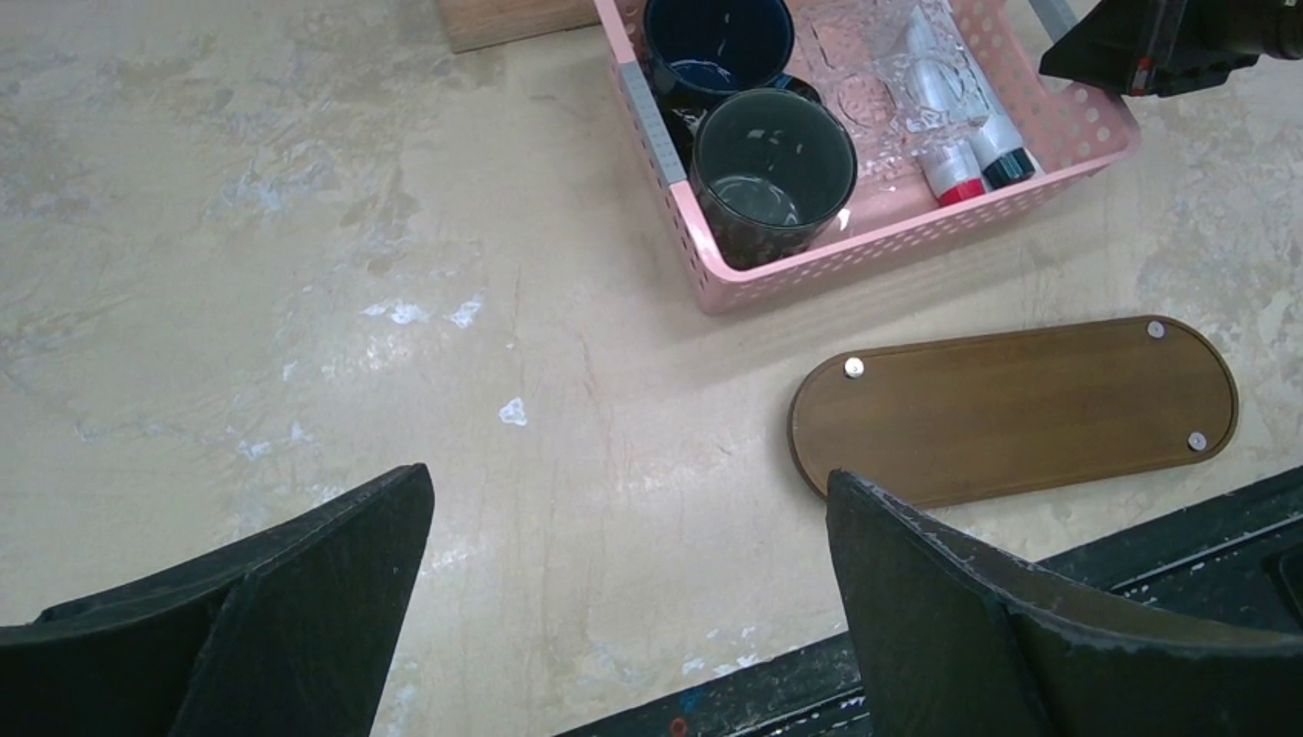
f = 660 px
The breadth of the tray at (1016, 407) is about 10.0 cm.
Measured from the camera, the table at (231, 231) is 40.6 cm away.
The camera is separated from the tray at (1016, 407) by 41.2 cm.
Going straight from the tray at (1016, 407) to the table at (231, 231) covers 50.0 cm.
